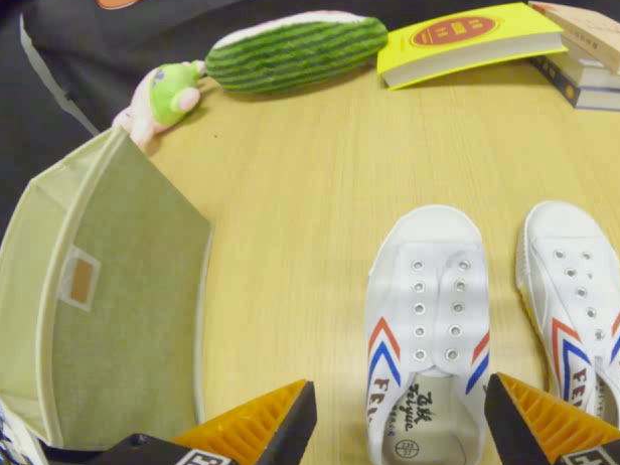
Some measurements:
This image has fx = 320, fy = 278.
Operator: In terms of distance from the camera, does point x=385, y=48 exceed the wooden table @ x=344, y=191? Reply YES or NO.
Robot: YES
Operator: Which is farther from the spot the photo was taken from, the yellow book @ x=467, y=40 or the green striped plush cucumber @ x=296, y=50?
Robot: The green striped plush cucumber lies farther out.
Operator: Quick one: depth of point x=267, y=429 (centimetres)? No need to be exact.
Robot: About 10 centimetres.
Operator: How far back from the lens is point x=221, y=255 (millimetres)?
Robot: Close to 320 millimetres.
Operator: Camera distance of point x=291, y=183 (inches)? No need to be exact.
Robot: Around 14 inches.
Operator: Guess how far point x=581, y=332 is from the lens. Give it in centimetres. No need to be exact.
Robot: That's 14 centimetres.
